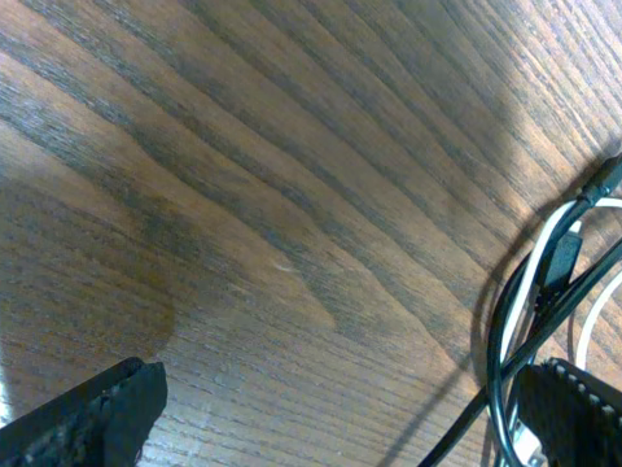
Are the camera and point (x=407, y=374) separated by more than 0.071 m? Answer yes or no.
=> Yes
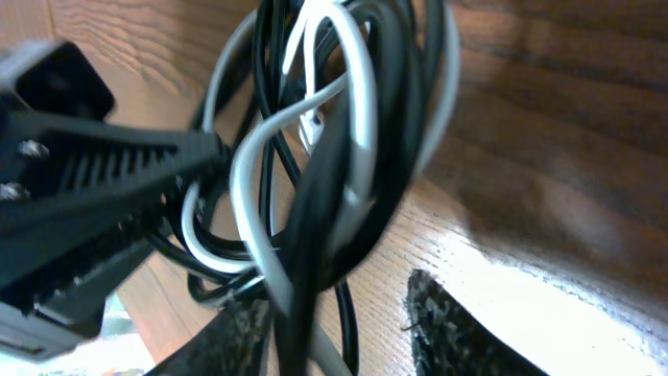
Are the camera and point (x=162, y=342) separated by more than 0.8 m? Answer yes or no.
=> No
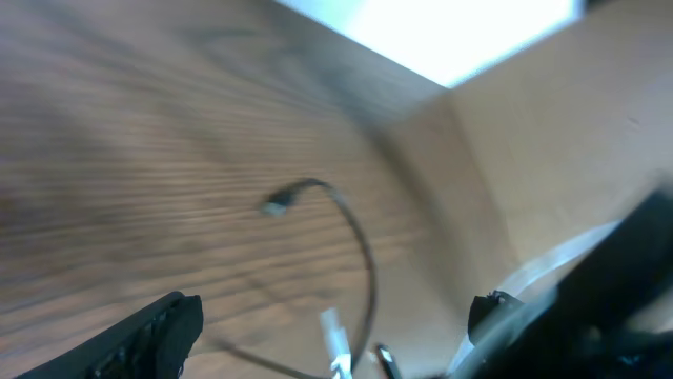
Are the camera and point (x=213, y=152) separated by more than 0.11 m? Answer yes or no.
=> Yes
